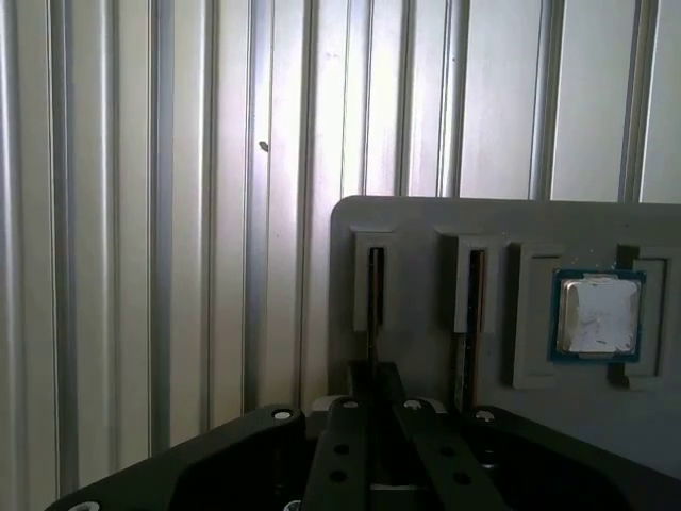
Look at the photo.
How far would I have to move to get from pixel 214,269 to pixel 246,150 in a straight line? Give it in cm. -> approx. 5.1cm
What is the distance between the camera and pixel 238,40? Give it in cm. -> approx. 16.8cm
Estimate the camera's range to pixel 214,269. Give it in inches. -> approx. 6.9in
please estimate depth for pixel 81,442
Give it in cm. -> approx. 18.0cm
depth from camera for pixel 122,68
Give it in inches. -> approx. 6.6in
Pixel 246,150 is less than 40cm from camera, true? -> yep
